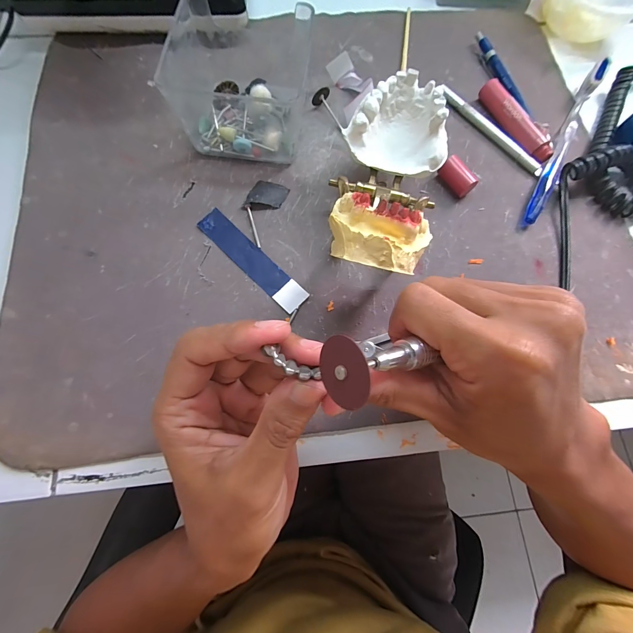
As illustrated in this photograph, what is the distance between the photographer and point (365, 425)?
0.204m

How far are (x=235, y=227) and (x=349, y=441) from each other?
179mm

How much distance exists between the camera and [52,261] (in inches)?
8.86

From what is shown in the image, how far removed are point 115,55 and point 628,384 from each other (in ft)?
1.649

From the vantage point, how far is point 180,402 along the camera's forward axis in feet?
0.447

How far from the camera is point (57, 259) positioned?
0.740 ft

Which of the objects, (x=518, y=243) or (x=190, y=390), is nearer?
(x=190, y=390)

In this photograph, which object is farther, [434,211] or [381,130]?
[434,211]

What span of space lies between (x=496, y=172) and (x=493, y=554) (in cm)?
59.6

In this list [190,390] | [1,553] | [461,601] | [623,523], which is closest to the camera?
[190,390]

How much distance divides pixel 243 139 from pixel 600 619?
17.21 inches

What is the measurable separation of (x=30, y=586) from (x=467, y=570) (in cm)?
70.9

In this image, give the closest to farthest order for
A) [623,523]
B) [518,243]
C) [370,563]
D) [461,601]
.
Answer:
[623,523] → [518,243] → [370,563] → [461,601]

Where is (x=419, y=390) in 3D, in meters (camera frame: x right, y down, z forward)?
(0.046, 0.033, 0.135)

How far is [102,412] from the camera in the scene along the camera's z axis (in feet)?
0.650

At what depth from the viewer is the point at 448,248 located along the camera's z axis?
0.241 metres

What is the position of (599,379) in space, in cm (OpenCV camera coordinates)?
(20.3, 4.6, 21.8)

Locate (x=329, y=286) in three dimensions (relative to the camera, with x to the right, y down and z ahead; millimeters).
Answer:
(10, -23, 229)

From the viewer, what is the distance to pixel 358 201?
16.1 cm

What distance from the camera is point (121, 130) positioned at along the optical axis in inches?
10.29

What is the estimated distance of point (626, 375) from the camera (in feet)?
0.719

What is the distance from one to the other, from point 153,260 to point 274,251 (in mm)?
91
